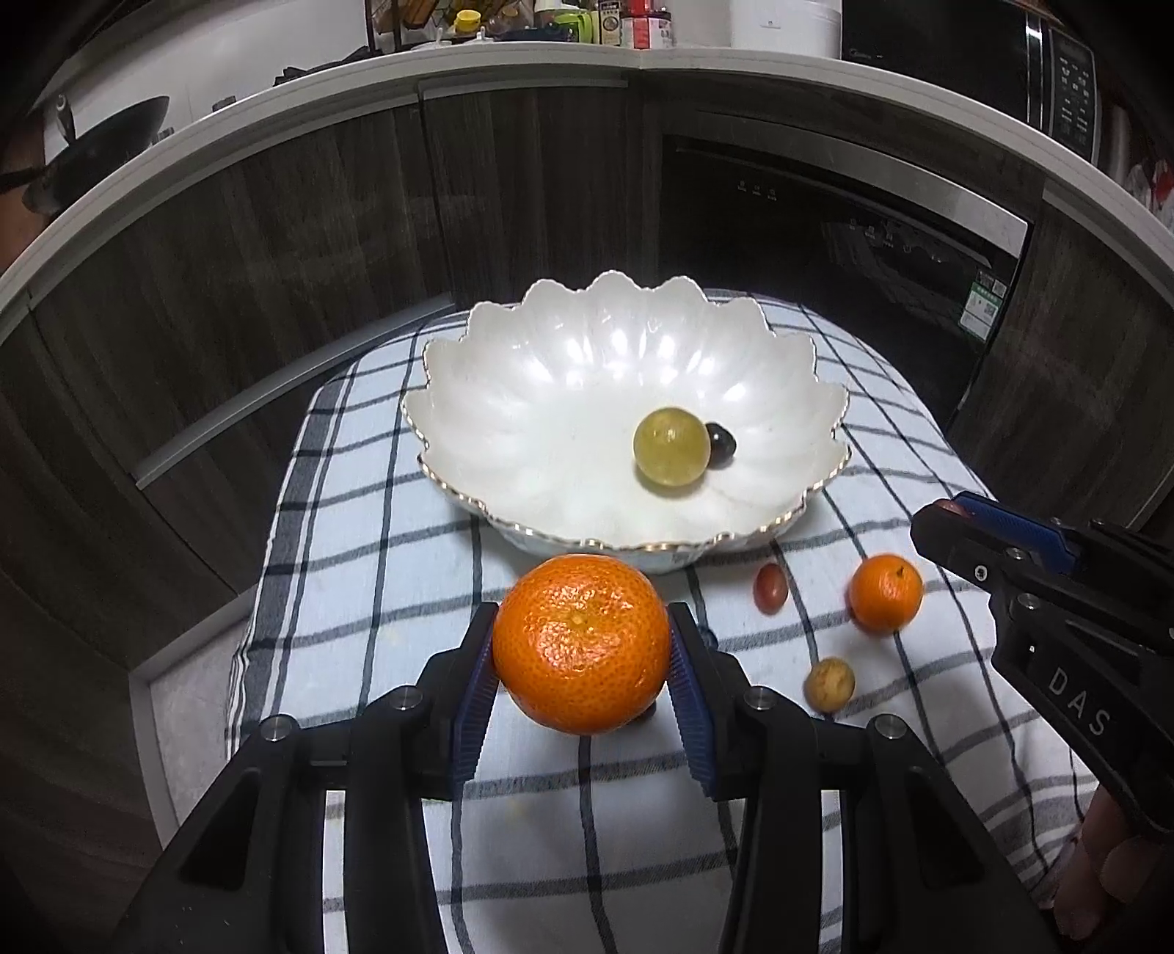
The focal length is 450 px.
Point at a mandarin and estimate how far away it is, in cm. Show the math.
Location: (580, 630)
Edge pixels: (492, 645), (669, 645)
Size in pixels = 669 - 492 = 177 px
Real size ≈ 4.0 cm
Distance = focal length * real size / size in pixels = 450 * 4.0 / 177 = 10.2 cm
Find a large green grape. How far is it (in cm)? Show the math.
Location: (670, 445)
Edge pixels: (671, 407), (671, 487)
Size in pixels = 487 - 407 = 80 px
Real size ≈ 4.8 cm
Distance = focal length * real size / size in pixels = 450 * 4.8 / 80 = 27.0 cm
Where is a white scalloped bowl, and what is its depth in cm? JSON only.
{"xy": [527, 412], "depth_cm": 33.6}
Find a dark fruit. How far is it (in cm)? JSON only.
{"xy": [772, 591], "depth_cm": 22.5}
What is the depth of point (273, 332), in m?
0.473
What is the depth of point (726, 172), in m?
0.530
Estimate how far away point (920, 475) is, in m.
0.282
